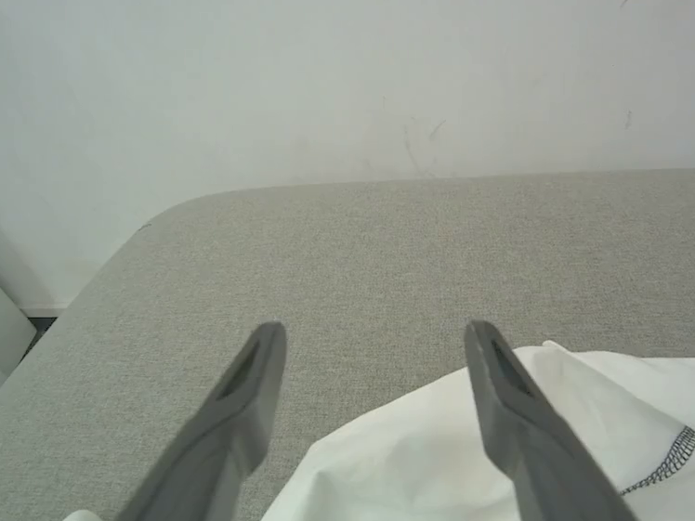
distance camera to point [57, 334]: 375mm.
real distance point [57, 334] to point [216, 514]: 373mm.
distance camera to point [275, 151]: 639mm.
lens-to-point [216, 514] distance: 66mm.
